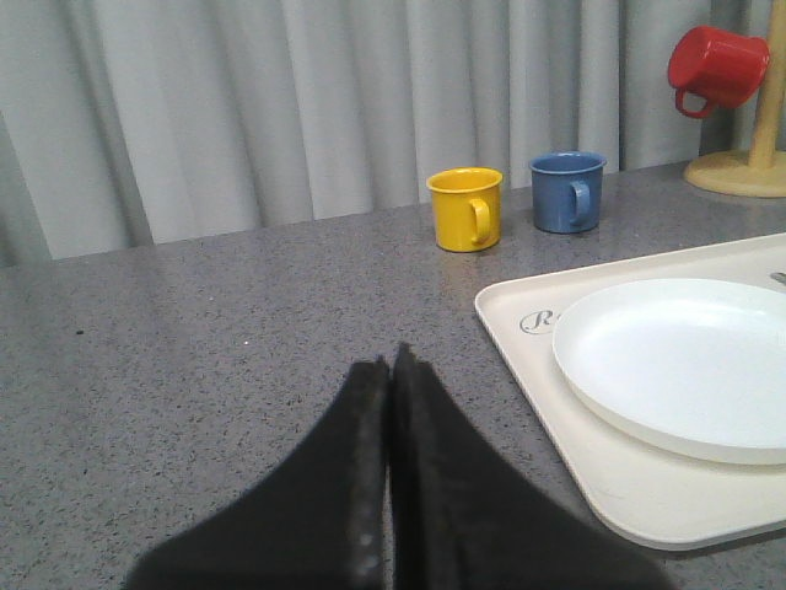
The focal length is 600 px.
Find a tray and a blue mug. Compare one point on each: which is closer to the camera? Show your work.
Tray: pixel (661, 498), depth: about 30.6 cm
Blue mug: pixel (566, 177), depth: about 60.6 cm
Compare the depths: 30.6 < 60.6
Closer to the camera: tray
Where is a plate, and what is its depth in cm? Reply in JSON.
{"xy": [676, 359], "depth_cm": 40.8}
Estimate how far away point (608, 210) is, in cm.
68.6
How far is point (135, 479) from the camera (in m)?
0.36
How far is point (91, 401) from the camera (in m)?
0.45
